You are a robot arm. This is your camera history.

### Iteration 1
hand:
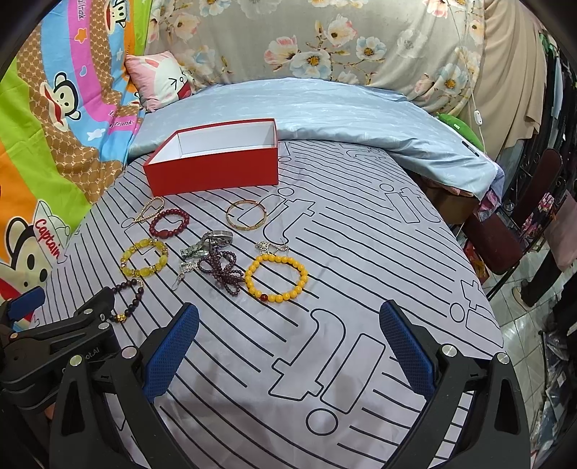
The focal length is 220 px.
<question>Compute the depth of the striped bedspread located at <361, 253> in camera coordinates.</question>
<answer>Around 258mm.</answer>
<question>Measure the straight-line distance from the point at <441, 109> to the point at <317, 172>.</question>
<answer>Best guess: 1149mm.</answer>

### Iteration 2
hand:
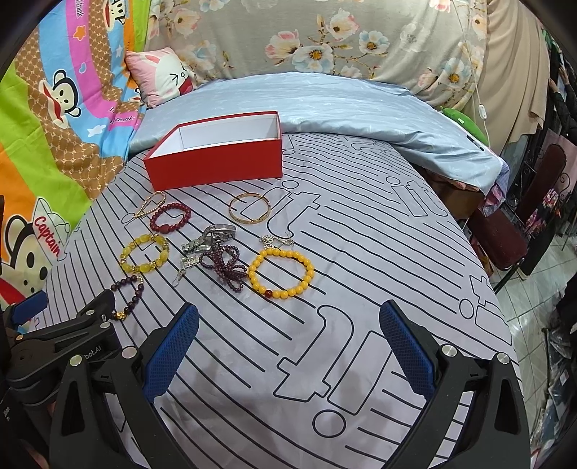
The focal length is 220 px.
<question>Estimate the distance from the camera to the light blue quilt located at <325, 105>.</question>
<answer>581mm, roughly.</answer>
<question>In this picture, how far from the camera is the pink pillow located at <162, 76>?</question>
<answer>The depth is 689mm.</answer>
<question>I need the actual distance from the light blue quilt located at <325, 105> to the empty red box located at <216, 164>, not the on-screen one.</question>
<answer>Approximately 455mm.</answer>
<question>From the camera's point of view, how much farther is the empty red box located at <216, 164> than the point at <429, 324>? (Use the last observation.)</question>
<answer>Approximately 134mm.</answer>
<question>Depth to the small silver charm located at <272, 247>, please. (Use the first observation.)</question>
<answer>I'd estimate 266mm.</answer>
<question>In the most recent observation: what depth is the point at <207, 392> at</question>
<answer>Estimated at 144mm.</answer>
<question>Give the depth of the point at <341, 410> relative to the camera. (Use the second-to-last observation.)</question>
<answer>It's 141mm away.</answer>
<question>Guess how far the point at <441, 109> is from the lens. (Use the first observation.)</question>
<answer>It's roughly 882mm from the lens.</answer>
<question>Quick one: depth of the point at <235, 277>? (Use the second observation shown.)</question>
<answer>I'd estimate 219mm.</answer>
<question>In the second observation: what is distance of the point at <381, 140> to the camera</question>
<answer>Its depth is about 491mm.</answer>
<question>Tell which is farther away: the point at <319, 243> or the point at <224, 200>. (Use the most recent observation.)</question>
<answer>The point at <224, 200> is further.</answer>
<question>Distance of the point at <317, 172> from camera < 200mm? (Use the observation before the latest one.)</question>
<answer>no</answer>
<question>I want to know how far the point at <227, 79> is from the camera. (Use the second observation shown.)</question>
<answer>972mm, roughly.</answer>
